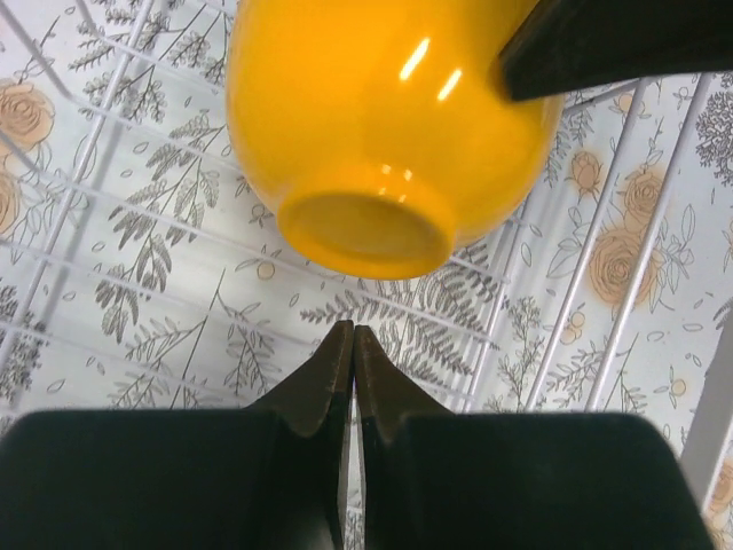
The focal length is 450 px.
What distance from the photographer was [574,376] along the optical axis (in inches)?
9.39

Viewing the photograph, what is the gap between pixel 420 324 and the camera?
22.3 centimetres

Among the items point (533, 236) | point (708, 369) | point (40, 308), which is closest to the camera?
point (40, 308)

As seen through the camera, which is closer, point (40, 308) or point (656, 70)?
point (656, 70)

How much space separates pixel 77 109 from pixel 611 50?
20.4 cm

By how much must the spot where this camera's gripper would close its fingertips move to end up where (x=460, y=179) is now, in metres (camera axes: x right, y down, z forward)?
(0.027, -0.043, -0.036)

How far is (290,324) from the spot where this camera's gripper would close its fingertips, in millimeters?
69

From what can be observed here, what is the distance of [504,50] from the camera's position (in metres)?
0.100

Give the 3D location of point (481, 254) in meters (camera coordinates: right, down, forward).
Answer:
(0.063, -0.012, 0.227)

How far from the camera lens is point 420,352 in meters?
0.223

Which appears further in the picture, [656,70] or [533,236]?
[533,236]

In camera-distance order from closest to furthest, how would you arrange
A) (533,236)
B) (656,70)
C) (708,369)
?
(656,70) → (533,236) → (708,369)

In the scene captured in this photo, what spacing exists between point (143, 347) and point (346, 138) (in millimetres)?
146

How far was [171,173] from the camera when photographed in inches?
7.89

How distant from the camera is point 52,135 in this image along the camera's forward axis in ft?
0.628

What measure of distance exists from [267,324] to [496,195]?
0.127 metres

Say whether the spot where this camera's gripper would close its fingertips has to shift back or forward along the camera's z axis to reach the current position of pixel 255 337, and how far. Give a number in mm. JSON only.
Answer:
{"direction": "forward", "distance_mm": 60}

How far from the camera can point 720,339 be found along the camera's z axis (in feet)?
0.831

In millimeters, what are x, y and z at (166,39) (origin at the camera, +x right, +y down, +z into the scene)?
(-85, -107, 198)

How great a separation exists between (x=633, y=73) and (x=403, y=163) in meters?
0.051

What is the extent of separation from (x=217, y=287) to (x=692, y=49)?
182 millimetres

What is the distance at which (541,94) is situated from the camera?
3.90 inches

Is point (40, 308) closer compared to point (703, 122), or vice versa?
point (40, 308)

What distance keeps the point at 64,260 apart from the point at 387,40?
16.8 cm

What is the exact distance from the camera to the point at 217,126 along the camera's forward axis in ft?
0.667

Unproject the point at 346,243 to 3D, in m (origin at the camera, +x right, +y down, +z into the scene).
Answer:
(-0.003, -0.011, 0.141)

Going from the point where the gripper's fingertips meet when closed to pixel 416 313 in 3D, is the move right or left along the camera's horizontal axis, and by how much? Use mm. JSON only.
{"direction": "right", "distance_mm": 30}
